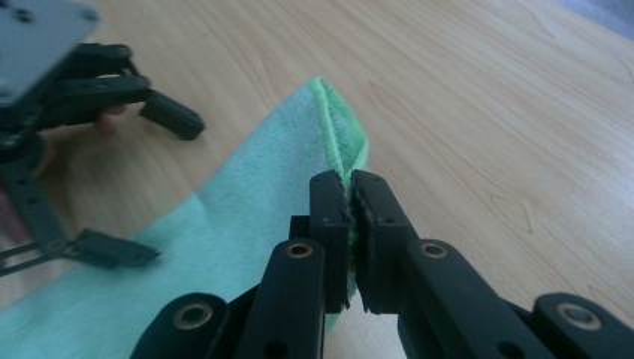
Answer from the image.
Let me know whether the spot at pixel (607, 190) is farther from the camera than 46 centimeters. No.
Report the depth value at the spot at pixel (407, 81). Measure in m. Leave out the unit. 0.263
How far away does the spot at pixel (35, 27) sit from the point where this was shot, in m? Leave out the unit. 0.139
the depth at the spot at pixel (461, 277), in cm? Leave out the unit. 6.1
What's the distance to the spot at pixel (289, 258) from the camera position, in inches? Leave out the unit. 2.7
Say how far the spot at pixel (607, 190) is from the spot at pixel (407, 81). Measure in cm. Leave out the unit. 15.4
